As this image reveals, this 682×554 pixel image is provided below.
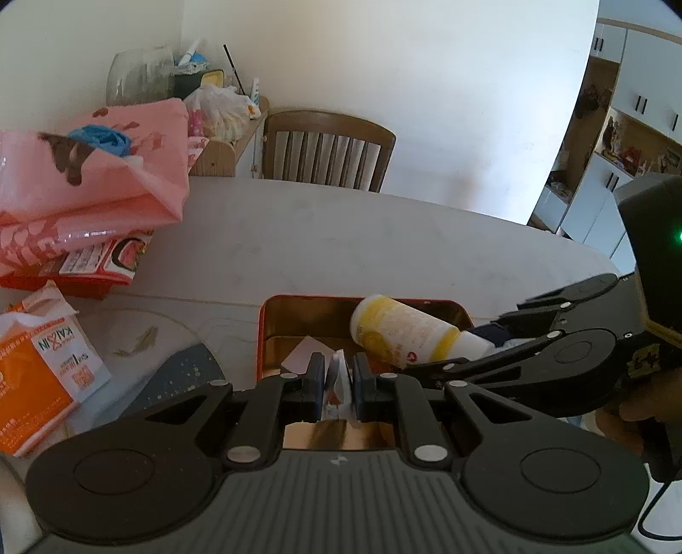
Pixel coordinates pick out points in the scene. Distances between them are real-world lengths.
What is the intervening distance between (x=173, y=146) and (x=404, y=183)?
1.08 meters

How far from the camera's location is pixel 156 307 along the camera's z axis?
0.29 meters

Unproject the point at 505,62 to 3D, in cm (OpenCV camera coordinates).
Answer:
(65.2, -86.5, 88.8)

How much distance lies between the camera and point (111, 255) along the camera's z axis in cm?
20.0

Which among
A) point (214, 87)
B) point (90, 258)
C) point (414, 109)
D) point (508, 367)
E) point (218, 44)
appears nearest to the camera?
point (508, 367)

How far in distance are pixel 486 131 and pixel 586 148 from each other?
7.167 feet

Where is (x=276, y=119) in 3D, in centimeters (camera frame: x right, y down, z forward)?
(-20.4, -54.1, 94.1)

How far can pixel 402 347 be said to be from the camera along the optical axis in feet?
0.70

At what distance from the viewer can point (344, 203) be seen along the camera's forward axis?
0.53 meters

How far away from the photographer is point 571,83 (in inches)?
35.76

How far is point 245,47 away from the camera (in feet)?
2.73

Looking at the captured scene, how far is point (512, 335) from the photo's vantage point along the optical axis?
19.6cm

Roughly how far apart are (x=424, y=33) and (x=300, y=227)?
37.72 inches

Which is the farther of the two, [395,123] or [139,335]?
[395,123]

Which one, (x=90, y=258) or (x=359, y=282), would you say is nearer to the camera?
(x=90, y=258)

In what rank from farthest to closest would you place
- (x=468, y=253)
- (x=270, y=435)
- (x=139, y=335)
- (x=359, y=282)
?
(x=468, y=253) > (x=359, y=282) > (x=139, y=335) > (x=270, y=435)

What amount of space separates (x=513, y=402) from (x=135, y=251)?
10.08 inches

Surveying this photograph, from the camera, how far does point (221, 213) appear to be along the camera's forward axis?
0.45 meters

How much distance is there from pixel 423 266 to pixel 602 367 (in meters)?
0.35

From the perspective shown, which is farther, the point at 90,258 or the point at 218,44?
the point at 218,44

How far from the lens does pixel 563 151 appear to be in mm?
2403

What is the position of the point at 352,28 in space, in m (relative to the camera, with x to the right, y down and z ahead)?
(0.050, -0.864, 0.821)

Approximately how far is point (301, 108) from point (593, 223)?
241.7cm
